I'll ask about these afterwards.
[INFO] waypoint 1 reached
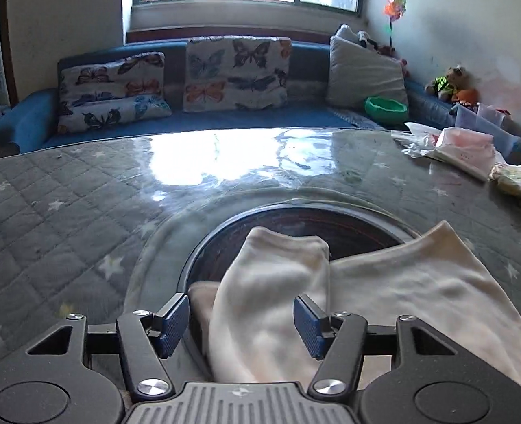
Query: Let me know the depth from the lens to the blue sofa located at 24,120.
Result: The range from the camera to the blue sofa located at 24,120 is 1.00 m.
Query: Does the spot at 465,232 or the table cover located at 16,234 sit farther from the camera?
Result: For the spot at 465,232 versus the table cover located at 16,234, the deeper object is the spot at 465,232.
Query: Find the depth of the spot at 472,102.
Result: The distance from the camera to the spot at 472,102 is 1.50 m.
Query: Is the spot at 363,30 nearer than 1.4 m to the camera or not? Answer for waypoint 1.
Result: nope
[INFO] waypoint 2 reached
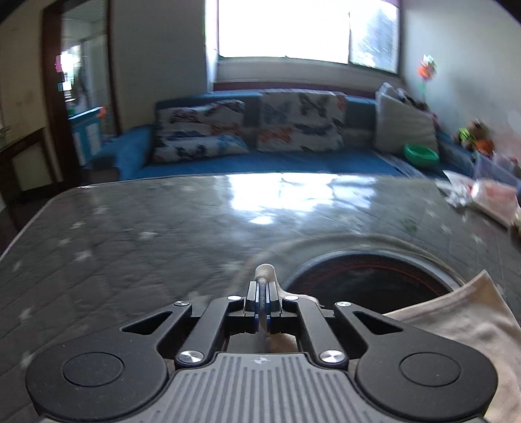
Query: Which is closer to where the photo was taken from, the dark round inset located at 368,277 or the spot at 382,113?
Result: Of the dark round inset located at 368,277 and the spot at 382,113, the one in front from the camera's view is the dark round inset located at 368,277.
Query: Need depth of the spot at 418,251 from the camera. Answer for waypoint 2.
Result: The range from the camera to the spot at 418,251 is 0.28 m.
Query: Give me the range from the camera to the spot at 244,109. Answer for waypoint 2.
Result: The distance from the camera to the spot at 244,109 is 1.55 m.
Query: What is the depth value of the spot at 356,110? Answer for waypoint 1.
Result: The camera sees the spot at 356,110 at a depth of 1.80 m.
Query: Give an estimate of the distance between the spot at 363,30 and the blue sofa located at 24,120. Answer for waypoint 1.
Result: The Euclidean distance from the spot at 363,30 to the blue sofa located at 24,120 measures 2.82 m.
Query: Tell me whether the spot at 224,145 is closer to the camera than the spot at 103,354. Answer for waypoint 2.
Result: nope
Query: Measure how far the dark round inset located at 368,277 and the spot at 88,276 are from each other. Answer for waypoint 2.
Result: The distance separating the dark round inset located at 368,277 and the spot at 88,276 is roughly 0.34 m.
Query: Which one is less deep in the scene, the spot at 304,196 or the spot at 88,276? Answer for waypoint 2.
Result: Between the spot at 304,196 and the spot at 88,276, the one more in the foreground is the spot at 88,276.
